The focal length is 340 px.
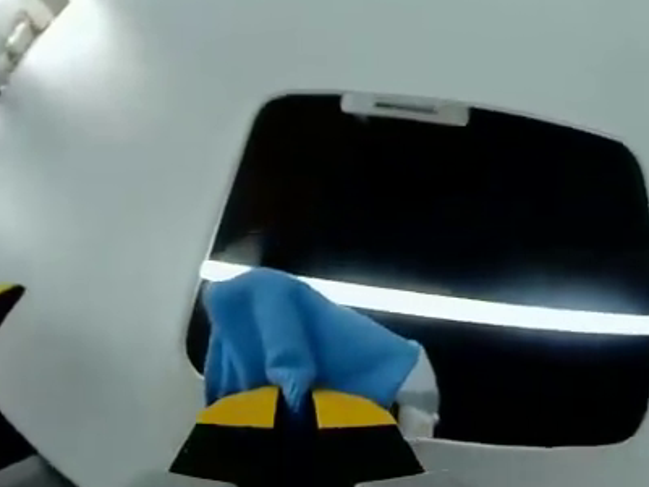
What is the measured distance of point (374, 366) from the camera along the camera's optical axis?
116 mm

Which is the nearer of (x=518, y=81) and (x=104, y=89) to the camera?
(x=518, y=81)

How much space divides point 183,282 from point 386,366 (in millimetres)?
105

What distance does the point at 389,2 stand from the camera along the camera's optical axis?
21.0cm

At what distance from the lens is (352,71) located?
0.615ft

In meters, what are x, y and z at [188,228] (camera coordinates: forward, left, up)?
(0.170, 0.071, 0.008)

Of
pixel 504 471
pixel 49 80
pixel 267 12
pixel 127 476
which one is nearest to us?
pixel 504 471

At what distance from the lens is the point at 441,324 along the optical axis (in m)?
0.129

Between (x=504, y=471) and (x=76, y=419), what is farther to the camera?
(x=76, y=419)

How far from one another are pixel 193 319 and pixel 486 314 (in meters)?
0.129

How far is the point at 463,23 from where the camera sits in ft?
0.625

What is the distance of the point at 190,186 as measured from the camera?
0.590ft

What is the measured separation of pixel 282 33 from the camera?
215mm

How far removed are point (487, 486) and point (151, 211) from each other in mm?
222

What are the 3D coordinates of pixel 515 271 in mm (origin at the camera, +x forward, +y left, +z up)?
(130, -82, -12)

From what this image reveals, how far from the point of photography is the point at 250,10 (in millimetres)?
237

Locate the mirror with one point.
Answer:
(441,230)

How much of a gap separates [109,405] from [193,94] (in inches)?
8.11
